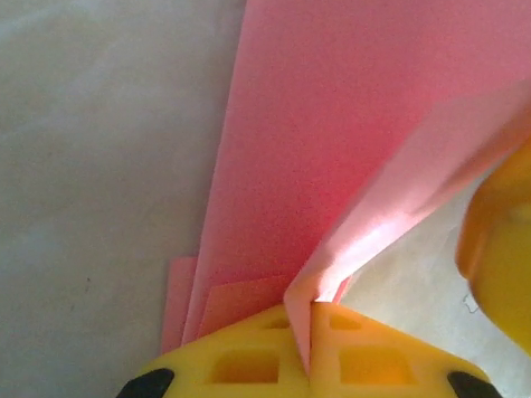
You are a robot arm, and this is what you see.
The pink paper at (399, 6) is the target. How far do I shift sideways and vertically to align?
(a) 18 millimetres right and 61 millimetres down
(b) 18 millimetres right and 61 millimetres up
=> b
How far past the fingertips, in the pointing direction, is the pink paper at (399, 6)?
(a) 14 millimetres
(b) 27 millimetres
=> b
